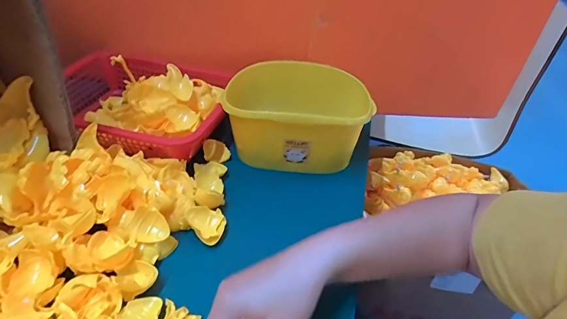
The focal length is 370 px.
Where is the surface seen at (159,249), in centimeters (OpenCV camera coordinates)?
(-13.9, 10.0, 40.9)

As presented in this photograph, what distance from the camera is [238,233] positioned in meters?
0.468

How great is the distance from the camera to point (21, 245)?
0.361 m

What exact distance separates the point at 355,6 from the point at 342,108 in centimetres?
17.9

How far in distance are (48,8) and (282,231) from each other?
561 mm

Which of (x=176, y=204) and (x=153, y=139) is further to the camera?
(x=153, y=139)

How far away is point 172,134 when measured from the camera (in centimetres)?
49.3

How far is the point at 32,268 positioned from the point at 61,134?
159 millimetres

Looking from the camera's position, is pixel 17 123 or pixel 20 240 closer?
pixel 20 240

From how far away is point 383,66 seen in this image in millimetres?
548

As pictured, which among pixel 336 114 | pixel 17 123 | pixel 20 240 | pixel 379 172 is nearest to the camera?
pixel 20 240

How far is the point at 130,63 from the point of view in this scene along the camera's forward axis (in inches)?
25.35

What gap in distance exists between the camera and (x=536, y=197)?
333mm

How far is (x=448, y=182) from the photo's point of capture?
0.935m

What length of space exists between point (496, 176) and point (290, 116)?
0.821 meters

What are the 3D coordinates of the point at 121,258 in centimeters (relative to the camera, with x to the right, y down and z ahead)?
(-16.7, 10.2, 37.8)

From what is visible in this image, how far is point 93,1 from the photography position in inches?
24.44

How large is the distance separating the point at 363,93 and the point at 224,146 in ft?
0.739

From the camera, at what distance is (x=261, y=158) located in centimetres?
53.7

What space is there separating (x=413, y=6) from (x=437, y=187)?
2.110 ft

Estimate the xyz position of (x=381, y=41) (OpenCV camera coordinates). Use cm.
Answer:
(12.9, -15.4, 48.0)

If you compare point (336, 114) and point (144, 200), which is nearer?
point (144, 200)

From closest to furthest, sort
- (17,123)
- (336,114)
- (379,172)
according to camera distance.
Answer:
(17,123), (336,114), (379,172)
